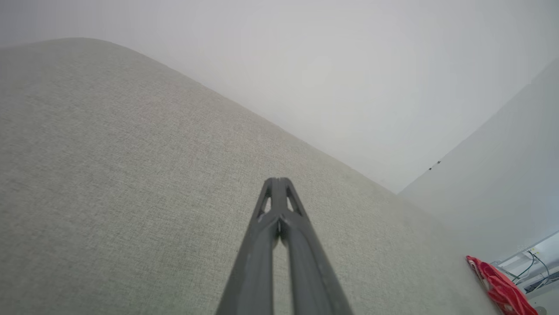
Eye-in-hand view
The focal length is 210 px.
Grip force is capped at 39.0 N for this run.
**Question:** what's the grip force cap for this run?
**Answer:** 39.0 N

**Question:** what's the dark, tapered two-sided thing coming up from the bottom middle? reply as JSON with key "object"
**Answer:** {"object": "gripper fingers"}

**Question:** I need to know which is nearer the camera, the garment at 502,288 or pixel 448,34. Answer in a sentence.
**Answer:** The garment at 502,288 and pixel 448,34 differ in depth, and the closer of them is the garment at 502,288.

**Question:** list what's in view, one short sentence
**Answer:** I can see gripper fingers, a grey-beige textured surface, pale walls, a crumpled red fabric-like item and dark cables.

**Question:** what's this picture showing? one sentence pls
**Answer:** A gripper view over a broad, plain grey-beige textured surface, with pale walls behind and a crumpled red item and dark cables at the right edge.

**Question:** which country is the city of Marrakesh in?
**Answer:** Marrakesh is in Morocco.

